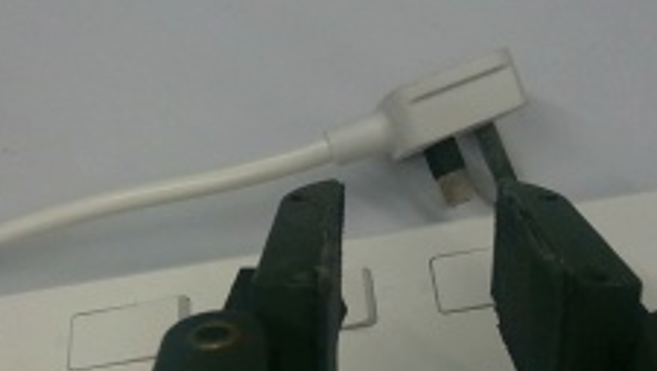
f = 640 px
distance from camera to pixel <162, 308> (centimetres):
15.4
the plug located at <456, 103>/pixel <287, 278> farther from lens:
plug located at <456, 103>
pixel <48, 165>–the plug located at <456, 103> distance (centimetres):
13.4
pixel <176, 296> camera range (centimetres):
15.5
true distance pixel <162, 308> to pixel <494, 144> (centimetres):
9.7
